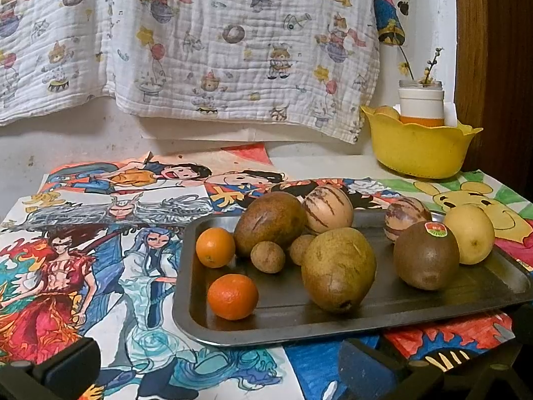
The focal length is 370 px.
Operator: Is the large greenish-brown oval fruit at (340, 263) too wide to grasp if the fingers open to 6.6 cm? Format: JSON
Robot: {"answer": false}
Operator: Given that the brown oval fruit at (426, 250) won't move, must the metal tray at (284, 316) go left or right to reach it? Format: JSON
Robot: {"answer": "right"}
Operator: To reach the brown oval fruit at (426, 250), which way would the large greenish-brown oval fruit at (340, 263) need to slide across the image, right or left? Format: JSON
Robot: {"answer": "right"}
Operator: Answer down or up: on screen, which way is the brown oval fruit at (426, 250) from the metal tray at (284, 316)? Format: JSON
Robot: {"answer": "up"}
